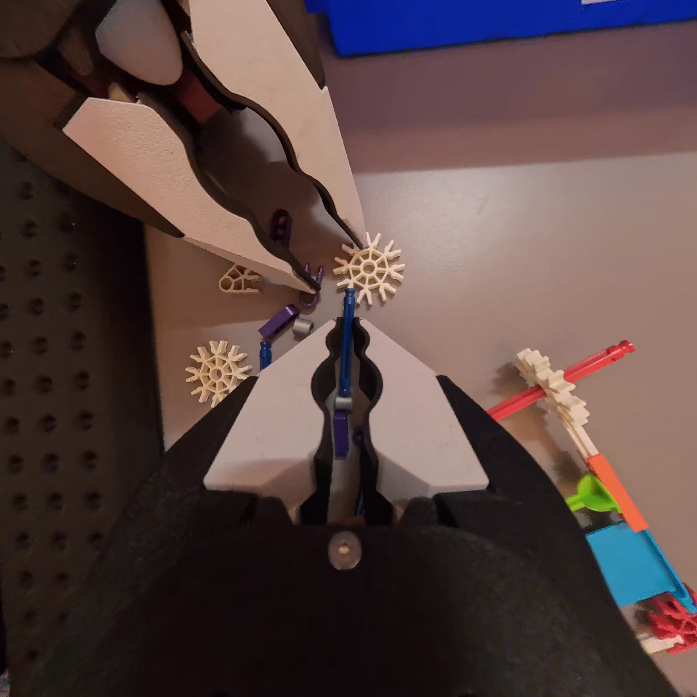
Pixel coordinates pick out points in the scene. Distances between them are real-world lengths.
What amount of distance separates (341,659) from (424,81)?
22.4cm

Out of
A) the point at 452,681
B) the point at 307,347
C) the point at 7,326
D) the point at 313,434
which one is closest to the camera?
the point at 452,681

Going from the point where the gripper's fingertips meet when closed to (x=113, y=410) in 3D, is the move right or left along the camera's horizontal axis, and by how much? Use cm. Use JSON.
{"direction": "left", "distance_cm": 12.7}

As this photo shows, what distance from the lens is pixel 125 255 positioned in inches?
6.57

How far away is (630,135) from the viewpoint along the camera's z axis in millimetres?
146

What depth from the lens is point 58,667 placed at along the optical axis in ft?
0.132

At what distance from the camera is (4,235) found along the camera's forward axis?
16.3cm

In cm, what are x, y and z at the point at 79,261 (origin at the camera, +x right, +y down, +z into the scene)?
(-14.5, -4.7, 15.8)

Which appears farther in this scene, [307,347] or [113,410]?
[113,410]

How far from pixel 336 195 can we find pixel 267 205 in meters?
0.064

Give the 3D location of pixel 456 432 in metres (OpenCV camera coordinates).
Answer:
(0.028, 0.022, 0.076)

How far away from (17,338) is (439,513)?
9.04 inches

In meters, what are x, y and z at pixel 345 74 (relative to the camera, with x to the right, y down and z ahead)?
(-0.002, -0.152, 0.162)

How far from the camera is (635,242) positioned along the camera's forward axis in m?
0.145

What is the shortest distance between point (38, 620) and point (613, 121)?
1.316ft

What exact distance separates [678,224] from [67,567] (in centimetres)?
36.2

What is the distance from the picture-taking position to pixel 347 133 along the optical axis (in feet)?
0.533

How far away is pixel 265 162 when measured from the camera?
0.550ft

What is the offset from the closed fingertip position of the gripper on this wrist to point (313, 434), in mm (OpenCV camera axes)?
(-9, 37, -78)

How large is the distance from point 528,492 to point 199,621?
6.4 centimetres

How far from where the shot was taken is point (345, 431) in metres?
0.153

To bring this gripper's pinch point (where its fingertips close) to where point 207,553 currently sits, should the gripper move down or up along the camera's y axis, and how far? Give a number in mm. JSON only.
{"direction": "down", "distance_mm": 49}

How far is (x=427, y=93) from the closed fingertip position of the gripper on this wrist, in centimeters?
13.0

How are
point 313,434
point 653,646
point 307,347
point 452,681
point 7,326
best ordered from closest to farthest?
point 452,681
point 313,434
point 307,347
point 653,646
point 7,326

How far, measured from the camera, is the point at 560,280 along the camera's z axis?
0.490 feet

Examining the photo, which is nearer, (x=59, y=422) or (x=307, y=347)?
(x=307, y=347)

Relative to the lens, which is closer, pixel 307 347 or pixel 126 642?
pixel 126 642
